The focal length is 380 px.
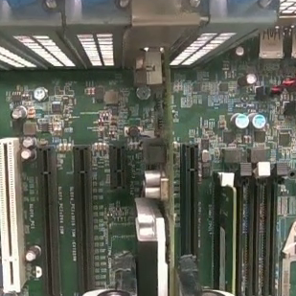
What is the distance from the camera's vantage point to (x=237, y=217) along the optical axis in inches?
8.76

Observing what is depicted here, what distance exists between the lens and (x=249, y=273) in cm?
22.7

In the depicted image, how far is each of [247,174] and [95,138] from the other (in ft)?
0.285

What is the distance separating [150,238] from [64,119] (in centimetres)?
10.0

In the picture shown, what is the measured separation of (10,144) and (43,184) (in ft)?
0.098

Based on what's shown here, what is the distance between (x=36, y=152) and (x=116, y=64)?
0.067 m

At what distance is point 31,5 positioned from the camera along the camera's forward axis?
10.3cm

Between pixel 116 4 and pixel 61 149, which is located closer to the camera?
pixel 116 4

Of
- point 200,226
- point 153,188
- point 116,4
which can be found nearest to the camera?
point 116,4

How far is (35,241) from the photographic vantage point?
0.218 metres

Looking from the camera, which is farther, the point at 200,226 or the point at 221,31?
the point at 200,226

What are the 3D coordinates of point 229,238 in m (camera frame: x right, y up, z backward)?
(0.045, -0.051, -0.212)

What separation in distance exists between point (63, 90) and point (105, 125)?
0.102 feet

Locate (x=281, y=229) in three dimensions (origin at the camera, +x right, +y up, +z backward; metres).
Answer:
(0.080, -0.049, -0.230)

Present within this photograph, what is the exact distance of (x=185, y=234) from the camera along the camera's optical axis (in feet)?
0.727

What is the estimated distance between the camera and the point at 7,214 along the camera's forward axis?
205 millimetres

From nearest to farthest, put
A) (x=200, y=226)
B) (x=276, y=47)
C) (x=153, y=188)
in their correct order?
(x=153, y=188), (x=276, y=47), (x=200, y=226)

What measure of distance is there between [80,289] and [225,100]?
140 millimetres

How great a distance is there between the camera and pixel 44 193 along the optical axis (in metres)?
0.214

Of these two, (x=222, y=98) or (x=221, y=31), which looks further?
(x=222, y=98)

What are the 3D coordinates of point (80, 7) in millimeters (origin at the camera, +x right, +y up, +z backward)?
(-19, 39, -104)

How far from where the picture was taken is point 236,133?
0.222 meters

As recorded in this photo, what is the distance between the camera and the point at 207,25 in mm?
112
